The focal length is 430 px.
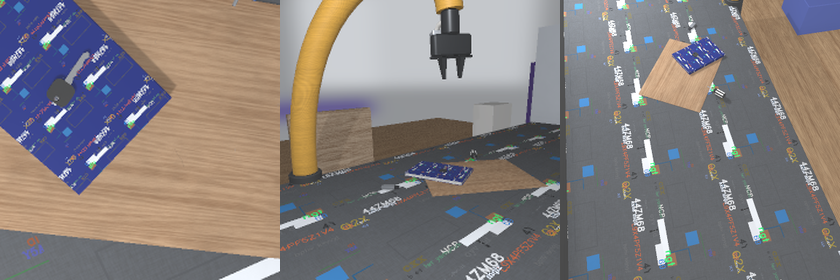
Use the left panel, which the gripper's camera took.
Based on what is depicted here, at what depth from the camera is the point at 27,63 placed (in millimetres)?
353

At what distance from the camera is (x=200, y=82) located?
398 mm

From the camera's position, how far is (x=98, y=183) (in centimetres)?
39.7

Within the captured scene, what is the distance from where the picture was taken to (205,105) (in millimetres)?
403

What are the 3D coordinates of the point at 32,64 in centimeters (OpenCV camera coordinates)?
(-9.2, -6.4, 35.4)

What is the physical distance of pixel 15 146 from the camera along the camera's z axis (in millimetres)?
375

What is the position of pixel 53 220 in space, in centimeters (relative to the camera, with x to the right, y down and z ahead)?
(-8.2, 7.6, 39.5)

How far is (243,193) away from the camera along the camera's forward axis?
1.403 feet

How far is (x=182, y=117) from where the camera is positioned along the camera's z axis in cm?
40.1

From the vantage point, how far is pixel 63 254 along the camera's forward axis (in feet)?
1.328

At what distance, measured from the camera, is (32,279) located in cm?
40.3
